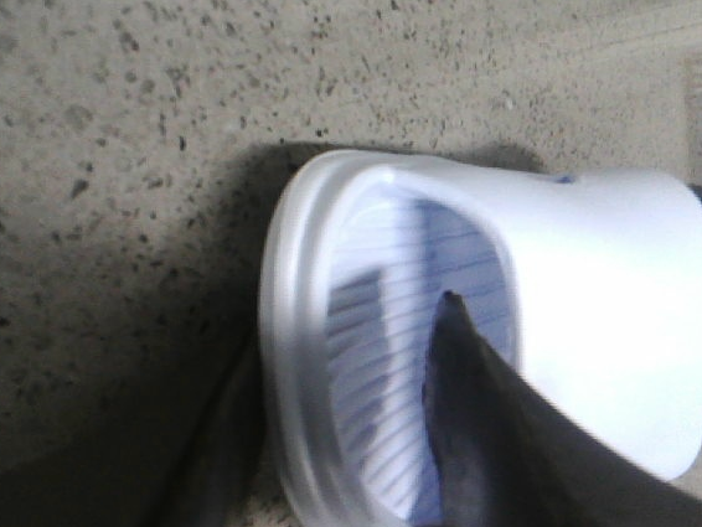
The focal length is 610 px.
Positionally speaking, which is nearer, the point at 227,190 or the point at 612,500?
the point at 612,500

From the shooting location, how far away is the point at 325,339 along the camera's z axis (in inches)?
4.49

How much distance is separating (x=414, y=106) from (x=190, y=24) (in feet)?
0.233

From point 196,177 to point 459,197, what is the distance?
5.5 centimetres

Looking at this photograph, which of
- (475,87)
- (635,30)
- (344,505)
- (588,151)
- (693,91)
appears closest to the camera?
(344,505)

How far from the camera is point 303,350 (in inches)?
4.38

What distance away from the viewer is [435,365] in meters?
0.118

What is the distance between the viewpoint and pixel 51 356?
0.103 meters

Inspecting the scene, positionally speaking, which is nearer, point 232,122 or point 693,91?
point 232,122

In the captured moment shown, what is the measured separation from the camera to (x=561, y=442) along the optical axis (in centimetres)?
7.9

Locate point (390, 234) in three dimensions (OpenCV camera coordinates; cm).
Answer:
(0.9, -0.7, 14.1)

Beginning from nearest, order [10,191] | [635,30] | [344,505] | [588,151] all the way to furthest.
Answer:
[10,191], [344,505], [588,151], [635,30]

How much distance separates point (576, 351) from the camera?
0.442ft

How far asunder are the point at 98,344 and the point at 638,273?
11.7 cm

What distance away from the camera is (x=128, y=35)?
110 mm

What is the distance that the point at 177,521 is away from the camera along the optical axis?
2.85 inches

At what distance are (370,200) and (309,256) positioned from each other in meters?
0.025

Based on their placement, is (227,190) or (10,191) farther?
(227,190)

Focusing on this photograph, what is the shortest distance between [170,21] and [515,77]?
13.2 cm

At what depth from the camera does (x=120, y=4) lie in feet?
0.359

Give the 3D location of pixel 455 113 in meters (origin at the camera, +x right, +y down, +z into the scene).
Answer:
(0.032, -0.046, 0.184)

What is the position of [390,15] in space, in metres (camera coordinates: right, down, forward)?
(0.011, -0.067, 0.162)

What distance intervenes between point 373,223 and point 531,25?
0.412ft
